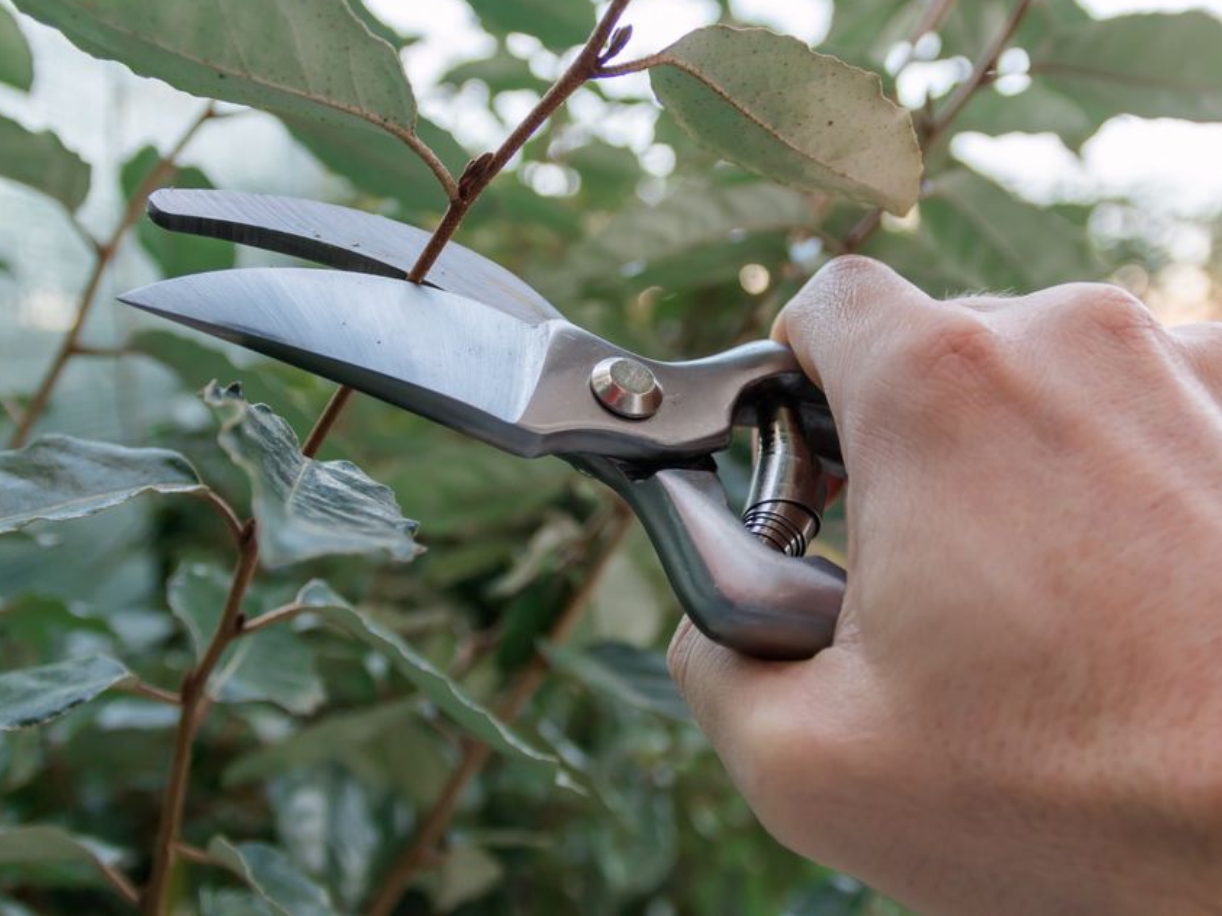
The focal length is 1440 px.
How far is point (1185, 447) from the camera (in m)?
0.201
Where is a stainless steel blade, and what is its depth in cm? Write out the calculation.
Pixel: (464, 361)
Edges: (119, 299), (729, 419)
Span in the image = √((729 − 119)² + (419 − 299)²) = 622 px
Physical span ≈ 9.6 cm
Depth = focal length × physical span / span in the image = 1440 × 9.6 / 622 = 22.2 cm
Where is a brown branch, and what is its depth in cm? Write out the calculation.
Pixel: (194, 723)
Edges: (145, 910), (254, 521)
Span in the image = √((254 − 145)² + (910 − 521)²) = 404 px
Physical span ≈ 7.2 cm
Depth = focal length × physical span / span in the image = 1440 × 7.2 / 404 = 25.7 cm
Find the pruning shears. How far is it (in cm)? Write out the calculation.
Pixel: (542, 397)
Edges: (151, 199), (840, 570)
Span in the image = √((840 − 151)² + (570 − 199)²) = 783 px
Physical span ≈ 12.5 cm
Depth = focal length × physical span / span in the image = 1440 × 12.5 / 783 = 23.0 cm
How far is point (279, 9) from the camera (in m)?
0.212
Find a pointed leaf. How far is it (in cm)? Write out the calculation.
Pixel: (789, 113)
Edges: (657, 55), (918, 173)
Span in the image = √((918 − 657)² + (173 − 55)²) = 286 px
Physical span ≈ 4.4 cm
Depth = focal length × physical span / span in the image = 1440 × 4.4 / 286 = 22.2 cm
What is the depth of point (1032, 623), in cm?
18.4
